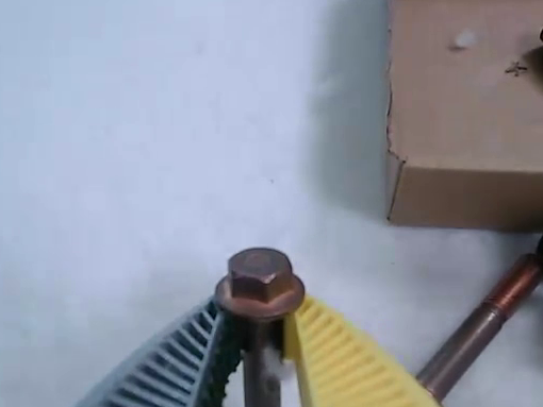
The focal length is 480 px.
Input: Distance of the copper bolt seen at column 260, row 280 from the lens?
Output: approx. 11.2 centimeters
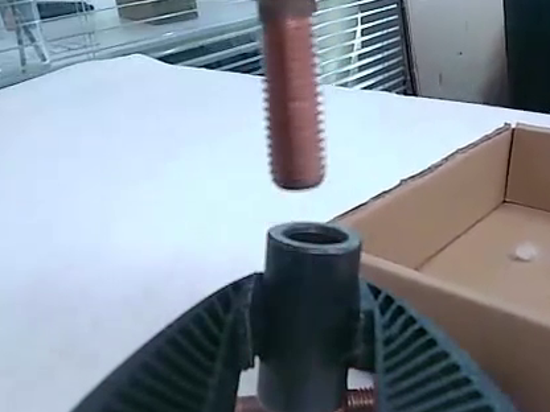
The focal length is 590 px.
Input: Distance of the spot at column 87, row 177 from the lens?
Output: approx. 40.7 centimeters
